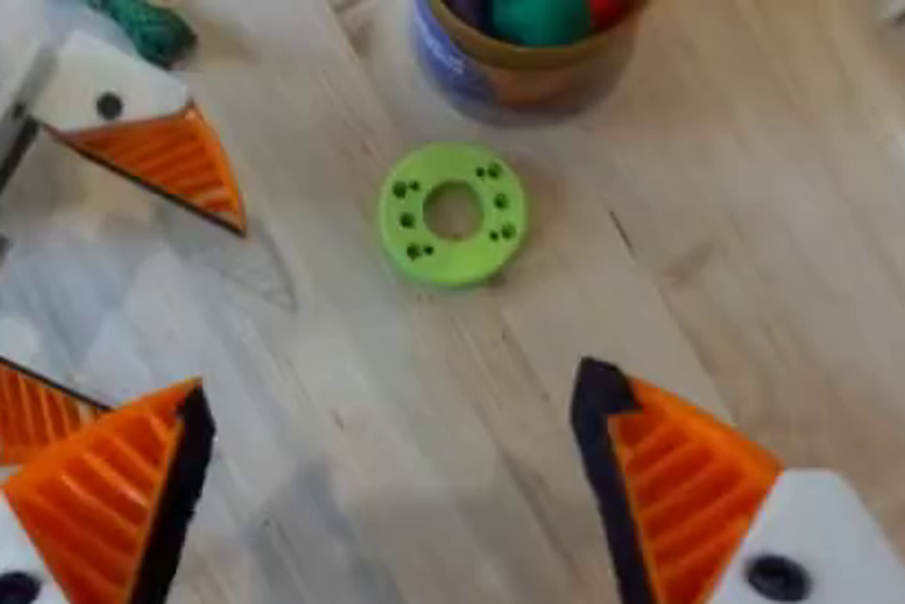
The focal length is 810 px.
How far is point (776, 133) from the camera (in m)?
0.530
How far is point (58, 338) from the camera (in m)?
0.496
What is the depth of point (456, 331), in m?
0.505
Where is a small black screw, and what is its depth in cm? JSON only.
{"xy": [12, 591], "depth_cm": 14.2}
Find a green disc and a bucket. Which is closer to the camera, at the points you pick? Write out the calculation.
Green disc: pixel (445, 263), depth ≈ 49.0 cm
Bucket: pixel (489, 73), depth ≈ 42.5 cm
Compare the depths: 42.5 < 49.0
Closer to the camera: bucket
